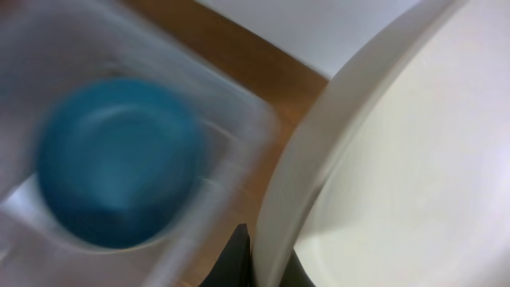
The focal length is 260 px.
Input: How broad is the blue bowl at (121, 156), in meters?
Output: 0.211
